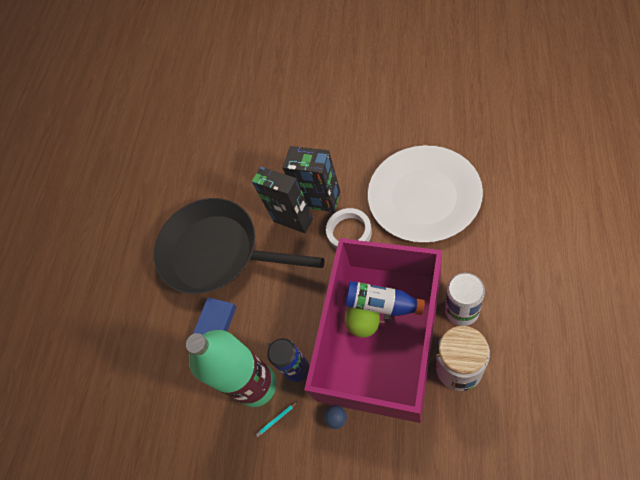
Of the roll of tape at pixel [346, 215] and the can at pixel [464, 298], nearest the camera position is the can.
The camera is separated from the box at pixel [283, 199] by 1.07 meters.
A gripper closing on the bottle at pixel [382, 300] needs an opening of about 0.04 meters.
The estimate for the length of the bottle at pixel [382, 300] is 0.15 meters.
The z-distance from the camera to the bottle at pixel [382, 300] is 0.97 meters.
